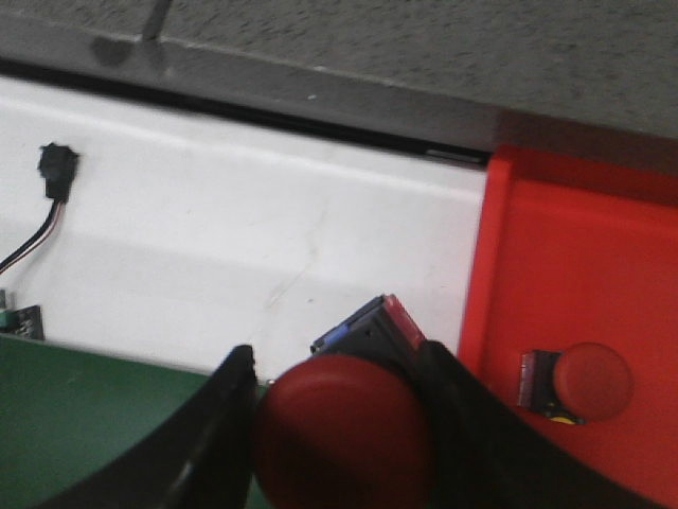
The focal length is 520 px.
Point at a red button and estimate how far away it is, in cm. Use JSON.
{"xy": [591, 375], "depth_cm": 25.6}
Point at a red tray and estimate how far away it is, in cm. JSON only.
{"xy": [575, 265], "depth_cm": 34.8}
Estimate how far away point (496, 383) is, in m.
0.33
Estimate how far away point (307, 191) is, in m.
0.37
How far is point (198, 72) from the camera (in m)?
0.32
